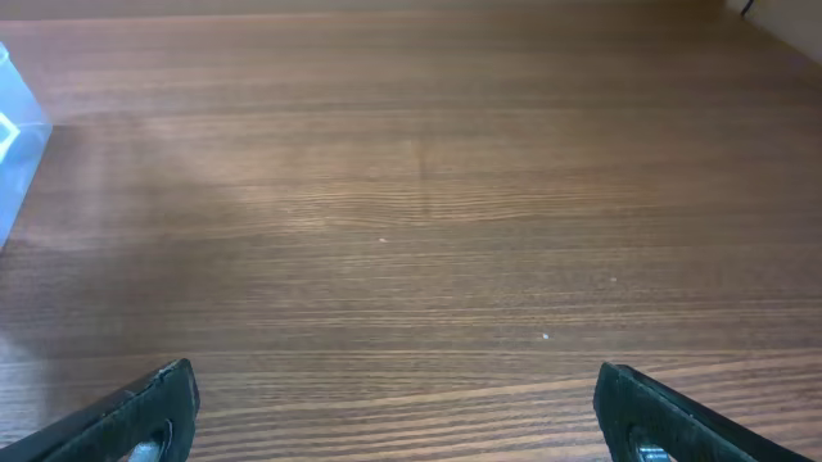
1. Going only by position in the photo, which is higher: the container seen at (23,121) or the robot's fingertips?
The container seen at (23,121).
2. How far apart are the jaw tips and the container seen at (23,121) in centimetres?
41.5 cm.
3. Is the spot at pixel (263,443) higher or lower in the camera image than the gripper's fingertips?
Lower.
